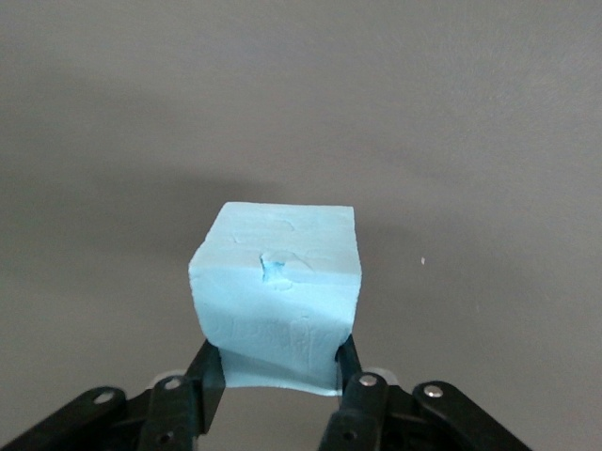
- I'd like the distance from the camera to the blue block @ (277, 296).
- It's roughly 13.2 centimeters from the lens.
- What's the distance from my viewpoint to point (293, 181)?
- Maybe 26.4 centimeters.
- Could you tell me how far apart point (203, 73) and the blue block @ (277, 296) really are?
- It's about 17.4 centimeters.
- Let me know the depth of point (216, 276).
- About 12.8 centimeters.
- Given 70 centimeters, is point (234, 403) nearer the camera than that? Write 1 for yes and 0 for no.
- 1
- Is it point (170, 124) or point (241, 348) that's closer to the camera?
- Pretty sure it's point (241, 348).
